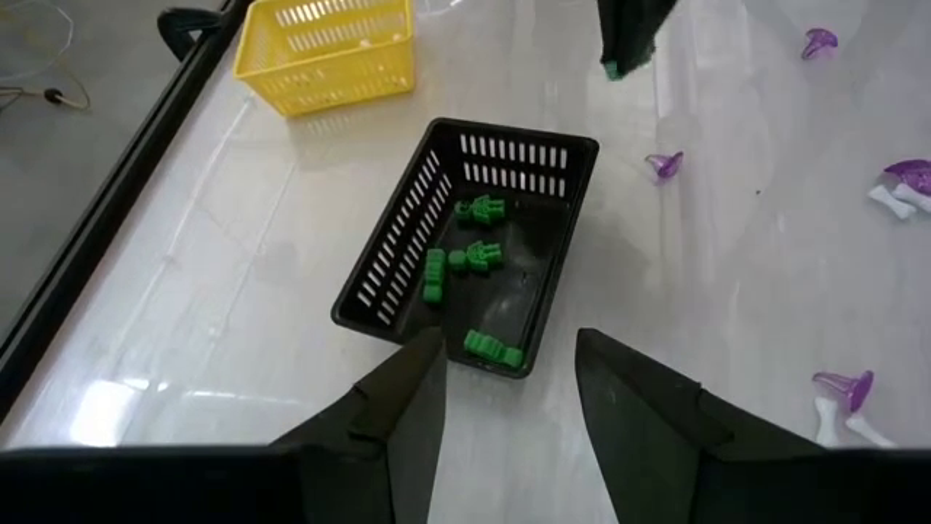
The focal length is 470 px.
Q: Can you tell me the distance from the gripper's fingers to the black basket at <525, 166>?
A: 22.3 centimeters
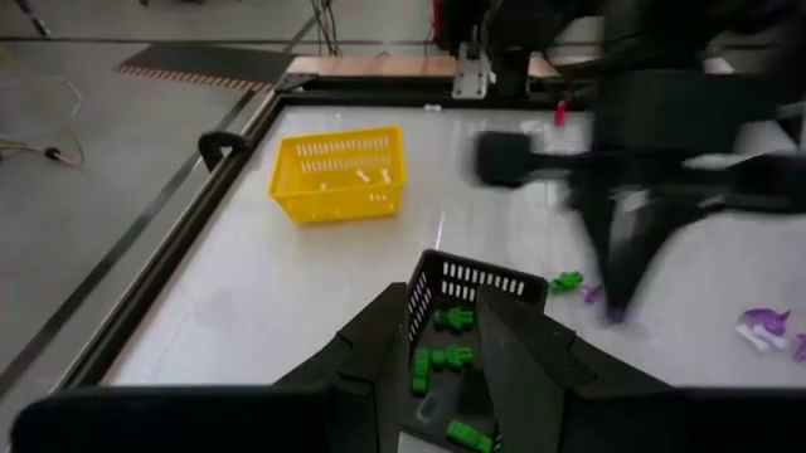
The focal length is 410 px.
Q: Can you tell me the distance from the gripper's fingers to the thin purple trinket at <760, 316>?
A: 39.6 centimeters
